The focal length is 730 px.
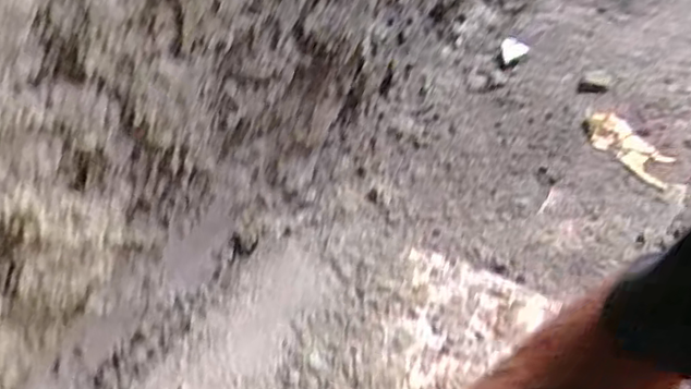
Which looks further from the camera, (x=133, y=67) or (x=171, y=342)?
(x=171, y=342)

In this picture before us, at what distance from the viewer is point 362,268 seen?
3.206ft

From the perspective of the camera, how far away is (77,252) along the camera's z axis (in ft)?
2.210

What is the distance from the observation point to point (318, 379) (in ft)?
2.854

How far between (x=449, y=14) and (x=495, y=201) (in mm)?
400

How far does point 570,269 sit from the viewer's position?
0.984 m

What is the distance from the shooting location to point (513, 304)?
91.7 centimetres

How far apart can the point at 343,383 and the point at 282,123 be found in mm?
342

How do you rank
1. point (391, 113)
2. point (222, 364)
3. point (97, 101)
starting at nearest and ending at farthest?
point (97, 101) → point (222, 364) → point (391, 113)

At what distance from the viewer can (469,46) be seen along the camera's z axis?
1.303 metres

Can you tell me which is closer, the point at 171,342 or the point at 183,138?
the point at 183,138

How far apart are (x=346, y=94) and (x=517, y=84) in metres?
0.339

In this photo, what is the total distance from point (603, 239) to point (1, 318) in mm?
766

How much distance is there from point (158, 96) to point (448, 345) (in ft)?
1.503

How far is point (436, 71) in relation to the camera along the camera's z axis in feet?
4.113

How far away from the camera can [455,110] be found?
1.203 m

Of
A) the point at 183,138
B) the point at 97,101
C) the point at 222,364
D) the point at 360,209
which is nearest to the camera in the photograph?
the point at 97,101

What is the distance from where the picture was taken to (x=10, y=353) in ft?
2.214

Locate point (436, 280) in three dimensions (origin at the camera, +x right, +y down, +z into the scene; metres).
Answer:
(0.120, 0.113, 0.958)

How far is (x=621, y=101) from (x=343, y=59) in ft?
1.672

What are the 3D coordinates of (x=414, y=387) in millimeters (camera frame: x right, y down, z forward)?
(81, 227, 856)

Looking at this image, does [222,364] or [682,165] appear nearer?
[222,364]

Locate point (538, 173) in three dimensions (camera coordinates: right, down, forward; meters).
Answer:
(0.295, -0.032, 1.108)
